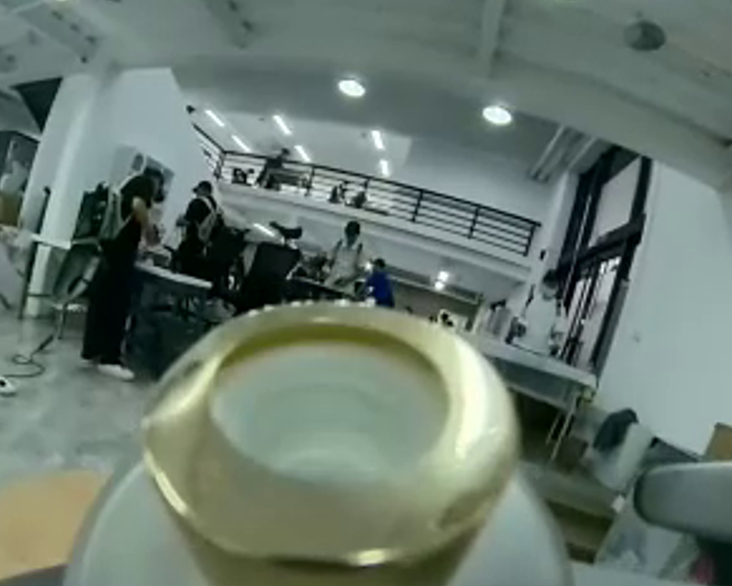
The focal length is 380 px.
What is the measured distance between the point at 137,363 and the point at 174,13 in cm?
281.3

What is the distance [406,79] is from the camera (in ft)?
8.533

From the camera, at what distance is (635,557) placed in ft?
4.543

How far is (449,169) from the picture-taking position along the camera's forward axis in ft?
20.247

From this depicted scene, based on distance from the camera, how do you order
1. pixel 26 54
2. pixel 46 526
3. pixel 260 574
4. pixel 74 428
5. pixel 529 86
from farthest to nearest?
pixel 26 54 > pixel 529 86 > pixel 74 428 > pixel 46 526 > pixel 260 574

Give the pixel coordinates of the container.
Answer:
(323,584)

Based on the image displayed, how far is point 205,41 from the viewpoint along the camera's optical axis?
275.0cm

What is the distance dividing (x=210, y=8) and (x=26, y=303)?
9.658 ft

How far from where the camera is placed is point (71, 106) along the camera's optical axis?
121.88 inches

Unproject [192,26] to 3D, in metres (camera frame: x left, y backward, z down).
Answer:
(1.317, -2.655, -2.247)

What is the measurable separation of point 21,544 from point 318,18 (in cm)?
315.0

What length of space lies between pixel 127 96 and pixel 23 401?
3.506m

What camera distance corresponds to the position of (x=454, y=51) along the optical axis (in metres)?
2.447

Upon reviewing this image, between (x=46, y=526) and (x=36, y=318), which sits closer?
(x=46, y=526)

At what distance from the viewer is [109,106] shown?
127.32 inches

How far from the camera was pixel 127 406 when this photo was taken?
1802mm

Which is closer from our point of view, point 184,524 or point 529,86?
point 184,524

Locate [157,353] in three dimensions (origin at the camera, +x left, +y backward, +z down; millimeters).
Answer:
(1571, -2562, 428)
